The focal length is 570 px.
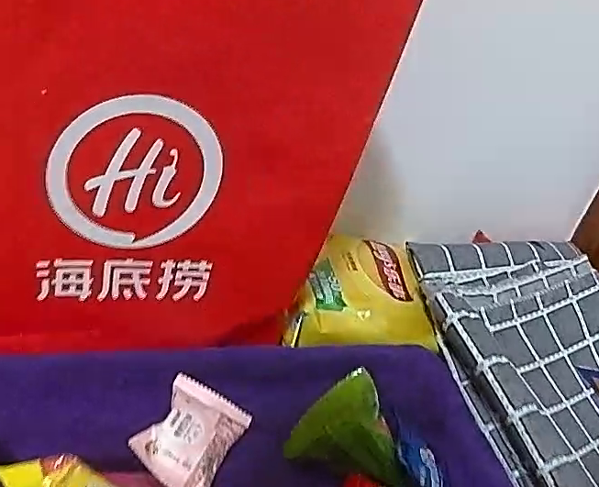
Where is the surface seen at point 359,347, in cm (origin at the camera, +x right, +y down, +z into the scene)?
(4.2, 7.1, 38.8)

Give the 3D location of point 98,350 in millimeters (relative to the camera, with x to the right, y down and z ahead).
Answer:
(-117, 61, 310)

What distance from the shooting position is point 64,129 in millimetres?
228

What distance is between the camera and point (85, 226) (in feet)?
0.86

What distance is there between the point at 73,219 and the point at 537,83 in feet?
1.42

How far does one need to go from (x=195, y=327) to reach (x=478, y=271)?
0.883 feet

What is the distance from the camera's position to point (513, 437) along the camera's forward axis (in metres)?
0.36

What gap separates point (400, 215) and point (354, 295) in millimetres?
136

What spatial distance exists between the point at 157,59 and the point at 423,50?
266 mm

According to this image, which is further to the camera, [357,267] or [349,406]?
[357,267]

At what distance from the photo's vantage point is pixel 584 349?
0.48m

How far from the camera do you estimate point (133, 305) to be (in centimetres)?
30.3

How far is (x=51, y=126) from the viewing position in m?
0.22

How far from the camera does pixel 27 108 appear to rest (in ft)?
0.70

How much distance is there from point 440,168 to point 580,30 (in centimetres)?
20.4

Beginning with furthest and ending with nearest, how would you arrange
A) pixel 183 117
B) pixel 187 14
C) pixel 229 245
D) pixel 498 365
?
1. pixel 498 365
2. pixel 229 245
3. pixel 183 117
4. pixel 187 14

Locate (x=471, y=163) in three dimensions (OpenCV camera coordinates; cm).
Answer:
(16.5, -8.0, 52.1)

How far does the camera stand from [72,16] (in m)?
0.20

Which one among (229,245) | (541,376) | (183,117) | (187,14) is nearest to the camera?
(187,14)

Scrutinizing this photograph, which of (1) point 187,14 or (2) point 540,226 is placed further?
(2) point 540,226

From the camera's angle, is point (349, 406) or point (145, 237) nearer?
point (145, 237)

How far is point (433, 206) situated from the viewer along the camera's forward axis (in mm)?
534

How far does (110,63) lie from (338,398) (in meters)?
0.22
